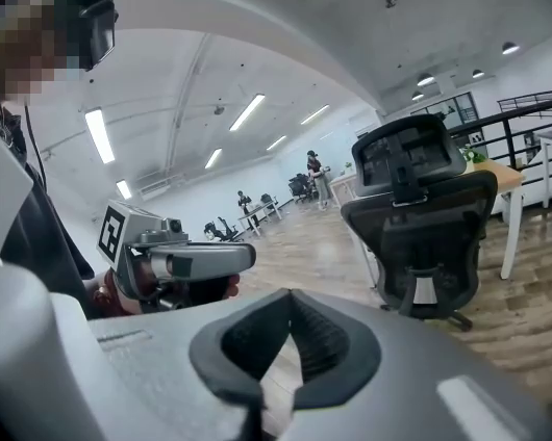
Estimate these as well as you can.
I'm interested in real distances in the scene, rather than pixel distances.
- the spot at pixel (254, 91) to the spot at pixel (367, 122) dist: 4.43 metres
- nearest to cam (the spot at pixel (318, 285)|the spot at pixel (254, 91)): the spot at pixel (318, 285)
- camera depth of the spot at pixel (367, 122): 4.91 metres
